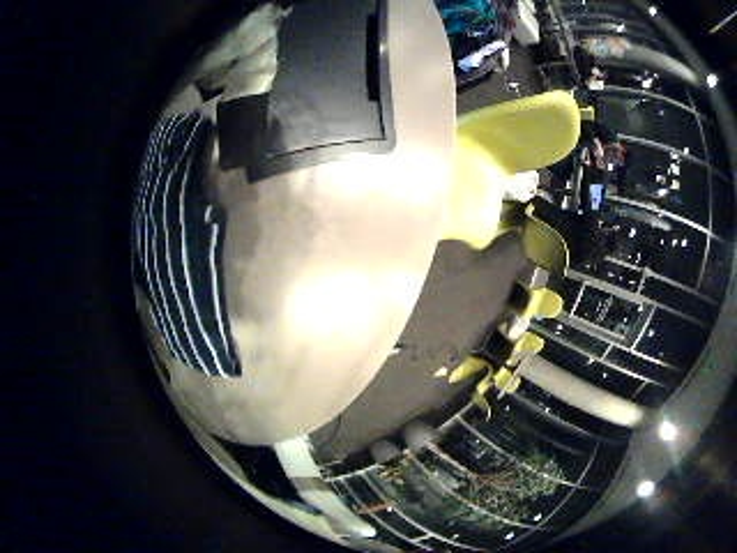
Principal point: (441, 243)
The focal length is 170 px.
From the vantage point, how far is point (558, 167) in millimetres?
1488

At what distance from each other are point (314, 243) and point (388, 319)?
0.13 meters

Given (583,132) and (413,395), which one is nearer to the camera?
(583,132)

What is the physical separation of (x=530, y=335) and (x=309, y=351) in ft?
10.58

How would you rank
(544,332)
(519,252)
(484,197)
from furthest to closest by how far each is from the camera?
(544,332), (519,252), (484,197)

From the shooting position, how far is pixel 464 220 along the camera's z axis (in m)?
0.70

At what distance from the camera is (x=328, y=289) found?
14.7cm

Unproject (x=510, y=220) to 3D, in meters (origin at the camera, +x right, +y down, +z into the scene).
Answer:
(0.657, -0.228, 1.600)

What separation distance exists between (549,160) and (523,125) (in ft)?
0.88

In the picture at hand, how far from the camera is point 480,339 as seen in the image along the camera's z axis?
2314 mm

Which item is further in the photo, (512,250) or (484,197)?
(512,250)

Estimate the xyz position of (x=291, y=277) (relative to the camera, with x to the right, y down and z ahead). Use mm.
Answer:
(-133, 30, 120)

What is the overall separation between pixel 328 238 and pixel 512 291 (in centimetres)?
283.6

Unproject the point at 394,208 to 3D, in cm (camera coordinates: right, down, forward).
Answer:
(-5.0, -3.7, 17.7)

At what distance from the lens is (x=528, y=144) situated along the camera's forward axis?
540 millimetres

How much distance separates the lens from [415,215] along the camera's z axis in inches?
7.77

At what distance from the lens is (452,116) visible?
0.630ft

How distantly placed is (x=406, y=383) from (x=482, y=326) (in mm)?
1222

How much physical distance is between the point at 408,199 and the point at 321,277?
0.12 m

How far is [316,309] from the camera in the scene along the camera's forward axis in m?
0.14

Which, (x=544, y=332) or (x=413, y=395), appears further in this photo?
(x=544, y=332)

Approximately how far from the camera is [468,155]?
2.039ft

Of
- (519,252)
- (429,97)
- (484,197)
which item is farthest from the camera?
(519,252)
